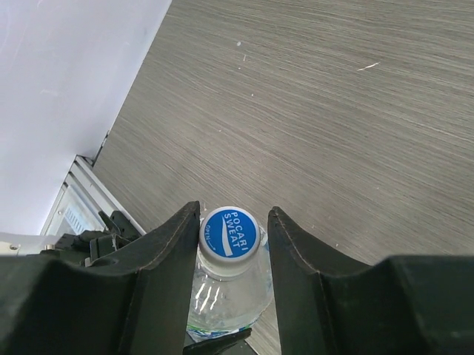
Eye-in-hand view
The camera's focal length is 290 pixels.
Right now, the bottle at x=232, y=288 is 4 cm from the gripper tips.
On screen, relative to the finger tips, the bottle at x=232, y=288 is lower.
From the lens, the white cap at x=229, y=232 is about 13 cm away.
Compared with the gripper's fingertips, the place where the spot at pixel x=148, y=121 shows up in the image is higher.
